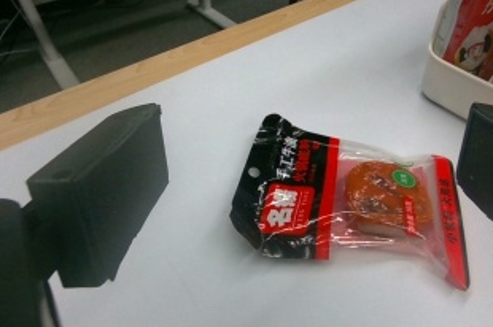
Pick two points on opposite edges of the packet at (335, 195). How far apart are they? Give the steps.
Physical size ≈ 15.2 cm
Endpoints: (241, 180), (460, 217)
Apparent size = √((460 − 241)² + (217 − 180)²) = 222 px
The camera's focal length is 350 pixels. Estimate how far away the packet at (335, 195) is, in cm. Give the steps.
Depth = focal length × physical size / apparent size = 350 × 15.2 / 222 = 24.0 cm
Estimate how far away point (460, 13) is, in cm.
27.9
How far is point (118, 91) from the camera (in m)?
0.345
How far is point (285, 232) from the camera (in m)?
0.215
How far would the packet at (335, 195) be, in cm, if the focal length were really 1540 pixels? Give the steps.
Depth = focal length × physical size / apparent size = 1540 × 15.2 / 222 = 105.4 cm
